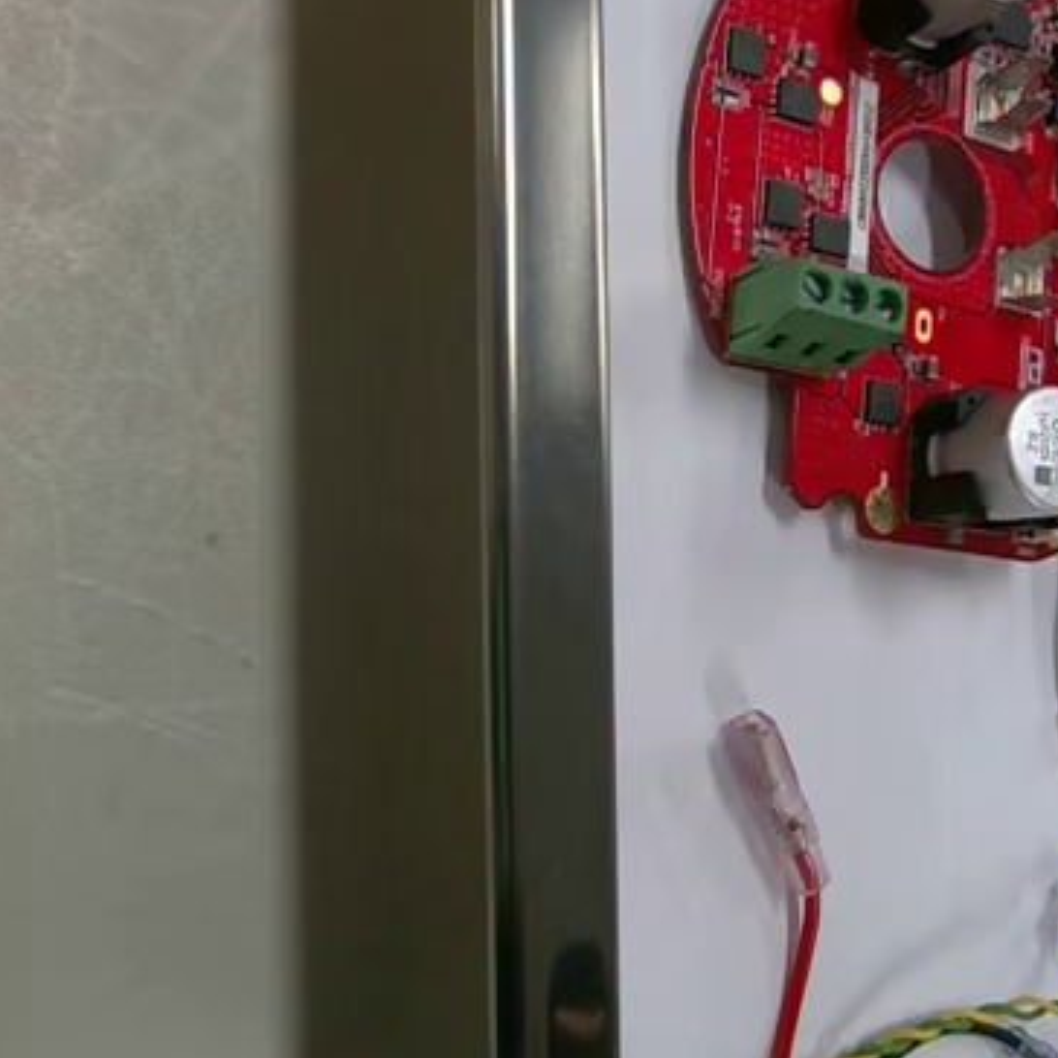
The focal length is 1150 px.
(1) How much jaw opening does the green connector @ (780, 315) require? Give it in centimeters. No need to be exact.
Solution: Approximately 2cm
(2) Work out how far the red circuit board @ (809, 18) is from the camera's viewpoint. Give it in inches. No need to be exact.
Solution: Approximately 6in
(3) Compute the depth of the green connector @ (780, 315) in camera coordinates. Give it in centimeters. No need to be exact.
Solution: Approximately 14cm
